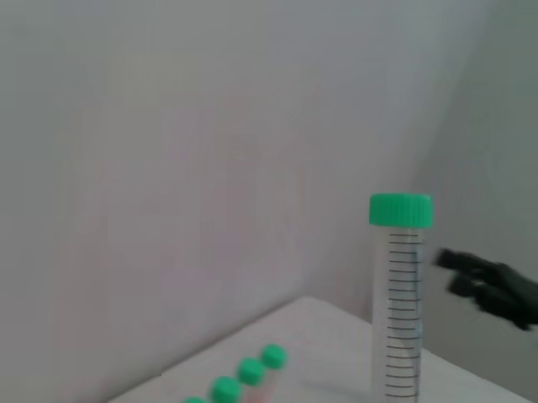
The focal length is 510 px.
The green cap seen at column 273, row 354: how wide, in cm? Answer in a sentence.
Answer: The green cap seen at column 273, row 354 is approximately 2.1 centimeters in width.
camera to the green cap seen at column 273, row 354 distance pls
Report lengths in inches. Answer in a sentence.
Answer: The distance from the camera to the green cap seen at column 273, row 354 is 16.2 inches.
